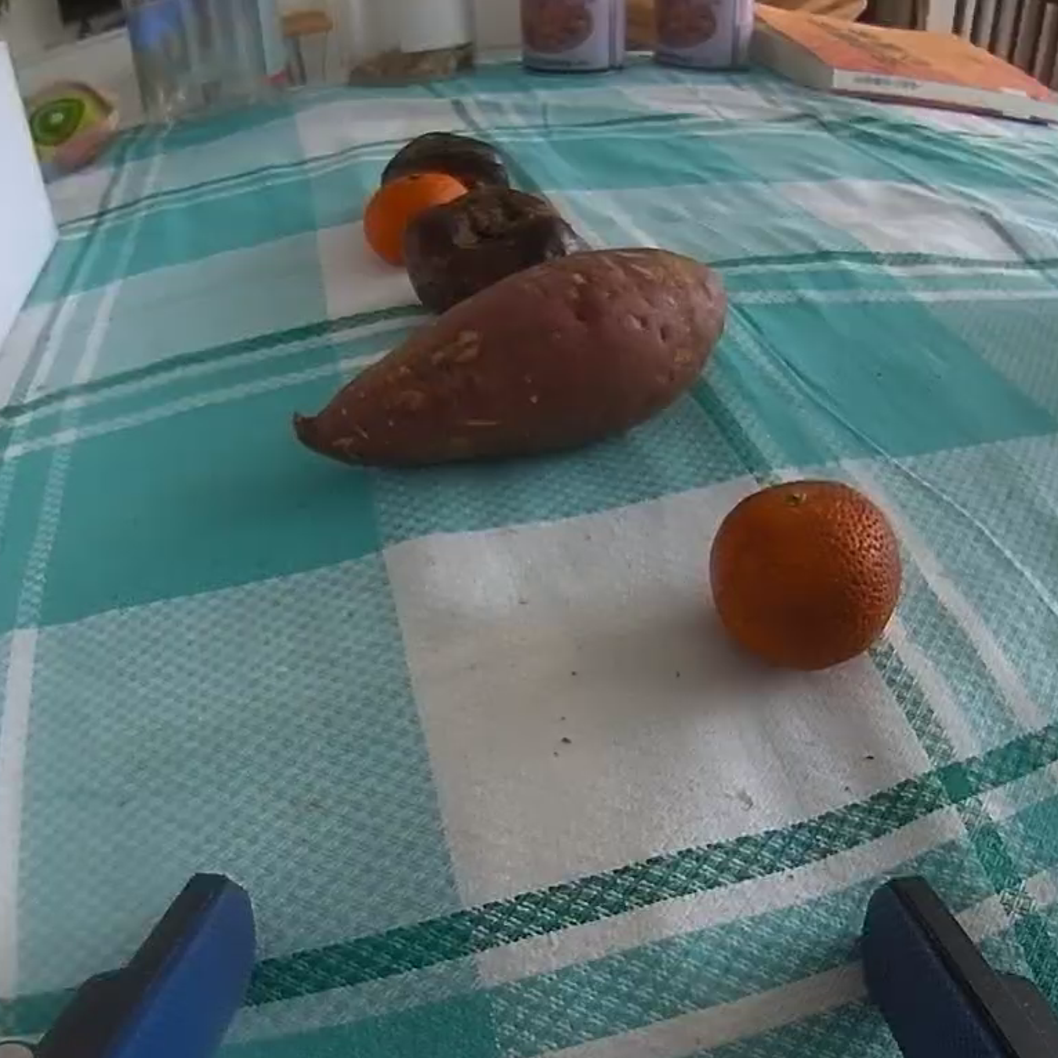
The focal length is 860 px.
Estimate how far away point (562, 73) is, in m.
0.424
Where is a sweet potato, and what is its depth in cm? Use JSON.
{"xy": [528, 358], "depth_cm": 15.8}
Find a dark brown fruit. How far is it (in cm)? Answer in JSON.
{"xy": [486, 242], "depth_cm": 20.6}
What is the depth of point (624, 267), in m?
0.164
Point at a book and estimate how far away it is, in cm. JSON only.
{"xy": [909, 66], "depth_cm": 41.2}
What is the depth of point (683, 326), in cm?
16.8
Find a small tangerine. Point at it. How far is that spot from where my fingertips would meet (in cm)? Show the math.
Where the fingertips would meet: pixel (549, 879), depth ≈ 13.1 cm
Small tangerine: pixel (804, 571), depth ≈ 12.9 cm
Forward = object depth − fingertip depth = 12.9 − 13.1 = -0.2 cm
Right of the fingertips ≈ 4.0 cm
Down from the fingertips ≈ -4.8 cm
Total distance = √(forward² + right² + down²) = √((-0.2)² + 4.0² + (-4.8)²) = 6.3 cm
